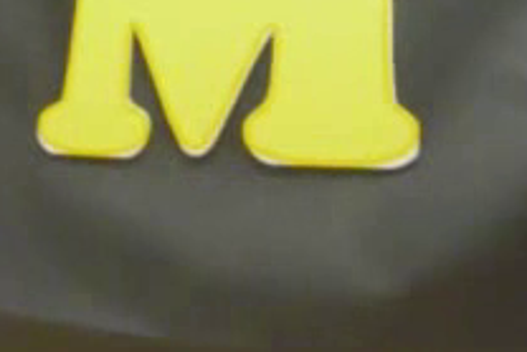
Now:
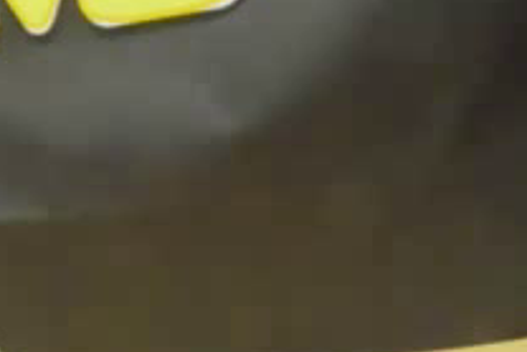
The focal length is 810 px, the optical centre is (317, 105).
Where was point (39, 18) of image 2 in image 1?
[197, 139]
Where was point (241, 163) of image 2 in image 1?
[378, 320]
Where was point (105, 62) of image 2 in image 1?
[259, 197]
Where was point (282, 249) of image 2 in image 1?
out of view
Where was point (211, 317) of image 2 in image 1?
out of view
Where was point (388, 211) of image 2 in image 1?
out of view
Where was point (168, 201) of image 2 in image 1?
[294, 343]
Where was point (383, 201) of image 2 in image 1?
out of view
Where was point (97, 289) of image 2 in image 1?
out of view
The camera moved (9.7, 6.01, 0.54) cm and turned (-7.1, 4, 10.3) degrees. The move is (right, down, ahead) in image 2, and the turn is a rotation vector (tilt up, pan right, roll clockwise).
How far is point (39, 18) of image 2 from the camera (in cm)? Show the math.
Match in image 1: (197, 139)
Lens distortion: too large to triangulate
Depth ~ 72.3 cm
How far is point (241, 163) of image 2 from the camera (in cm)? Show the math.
Match in image 1: (378, 320)
Lens distortion: too large to triangulate
Depth ~ 68.8 cm
